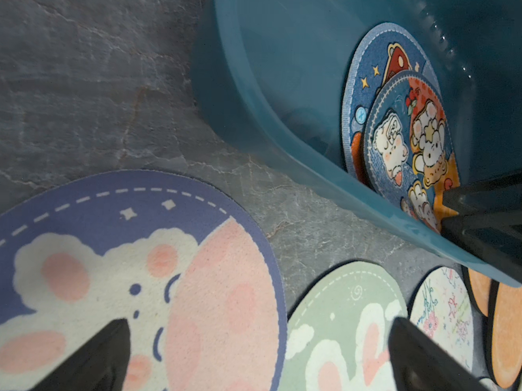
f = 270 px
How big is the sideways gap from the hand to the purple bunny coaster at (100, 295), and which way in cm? left by 6.9
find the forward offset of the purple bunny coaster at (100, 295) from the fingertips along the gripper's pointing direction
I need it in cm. 2.5
